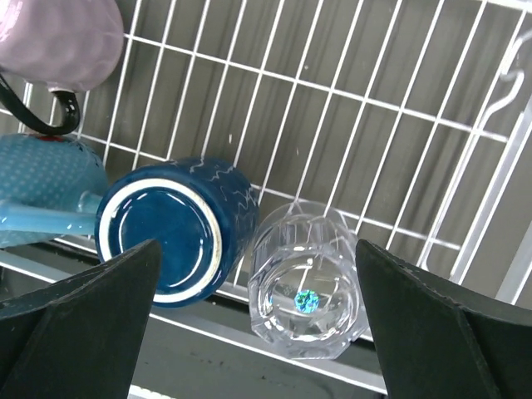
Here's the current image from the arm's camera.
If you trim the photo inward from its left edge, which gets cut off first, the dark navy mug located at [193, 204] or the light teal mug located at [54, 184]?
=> the light teal mug
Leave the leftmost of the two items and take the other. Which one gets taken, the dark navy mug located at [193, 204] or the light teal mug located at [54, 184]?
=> the dark navy mug
